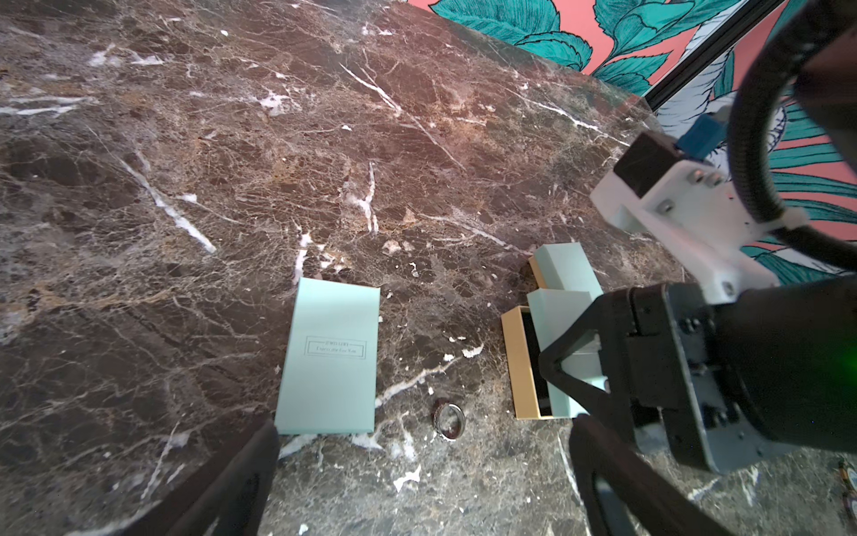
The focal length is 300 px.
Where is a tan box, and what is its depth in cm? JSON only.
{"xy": [525, 397], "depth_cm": 22.5}
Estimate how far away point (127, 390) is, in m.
0.155
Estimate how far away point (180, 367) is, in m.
0.167
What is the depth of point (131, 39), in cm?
24.0
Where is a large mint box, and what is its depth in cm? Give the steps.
Pixel: (326, 403)
Opposite edges: (286, 356), (376, 359)
Size in pixels = sqrt((376 - 286)**2 + (359 - 356)**2) = 90 px
True size ~ 4.9 cm
Depth = focal length * true size / size in pixels = 300 * 4.9 / 90 = 16.3 cm
